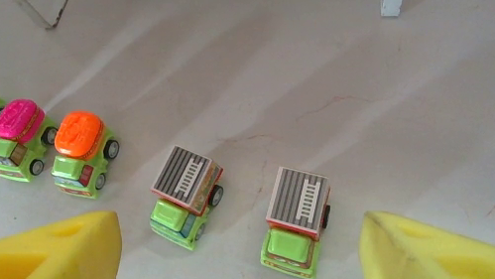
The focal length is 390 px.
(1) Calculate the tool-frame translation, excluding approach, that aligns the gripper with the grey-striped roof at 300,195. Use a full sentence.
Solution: The in-plane displacement from the gripper axis to the grey-striped roof at 300,195 amounts to 3.0 cm right and 6.0 cm down.
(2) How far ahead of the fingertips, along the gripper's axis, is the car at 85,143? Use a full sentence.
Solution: Projected onto the approach axis, the distance from the fingertips to the car at 85,143 comes to 12.9 cm.
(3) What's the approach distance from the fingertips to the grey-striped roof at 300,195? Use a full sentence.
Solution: The fingertips would draw level with the grey-striped roof at 300,195 after a forward move of 8.1 cm.
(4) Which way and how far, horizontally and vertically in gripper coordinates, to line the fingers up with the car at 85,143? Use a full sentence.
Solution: Aligning the claw with the car at 85,143 in the gripper's frame takes 9.5 cm left and 6.4 cm down.
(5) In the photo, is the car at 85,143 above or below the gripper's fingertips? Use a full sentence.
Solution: In the photo, the car at 85,143 is above the gripper's fingertips.
